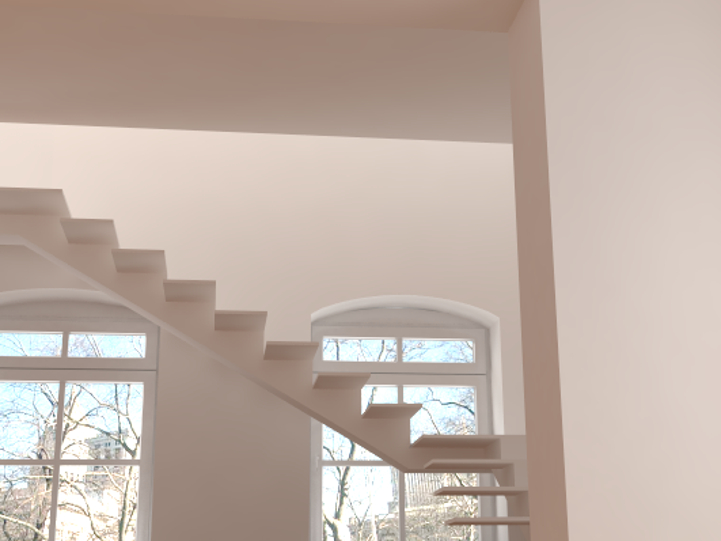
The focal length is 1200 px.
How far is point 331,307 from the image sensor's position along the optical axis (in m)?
8.28

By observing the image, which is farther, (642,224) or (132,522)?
(132,522)

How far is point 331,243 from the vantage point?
27.2 feet

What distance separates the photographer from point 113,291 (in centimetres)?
736

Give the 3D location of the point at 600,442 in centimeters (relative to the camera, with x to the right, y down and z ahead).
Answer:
(82, 58, 408)

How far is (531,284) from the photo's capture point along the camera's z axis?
179 inches

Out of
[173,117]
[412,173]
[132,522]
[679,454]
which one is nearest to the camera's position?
[679,454]

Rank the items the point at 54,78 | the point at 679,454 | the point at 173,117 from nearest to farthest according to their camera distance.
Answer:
1. the point at 679,454
2. the point at 54,78
3. the point at 173,117

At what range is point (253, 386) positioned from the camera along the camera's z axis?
7.98 m

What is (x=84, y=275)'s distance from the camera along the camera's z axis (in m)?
7.39

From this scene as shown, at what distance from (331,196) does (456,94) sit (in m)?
1.98

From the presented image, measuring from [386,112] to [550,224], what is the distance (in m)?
2.72

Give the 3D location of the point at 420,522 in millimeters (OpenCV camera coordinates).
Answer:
(494, 2067, 9956)

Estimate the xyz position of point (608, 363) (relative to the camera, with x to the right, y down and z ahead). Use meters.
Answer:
(0.86, 0.32, 4.16)

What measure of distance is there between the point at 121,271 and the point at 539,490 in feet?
12.3

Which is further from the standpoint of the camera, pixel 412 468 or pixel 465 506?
pixel 465 506

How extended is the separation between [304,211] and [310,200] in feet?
0.30

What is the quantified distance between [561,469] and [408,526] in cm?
602

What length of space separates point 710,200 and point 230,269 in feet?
14.4

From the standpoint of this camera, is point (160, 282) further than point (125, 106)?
Yes

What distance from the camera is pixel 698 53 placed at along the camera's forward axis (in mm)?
4529

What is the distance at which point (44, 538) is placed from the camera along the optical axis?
9585 mm

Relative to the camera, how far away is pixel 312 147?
8.47 meters
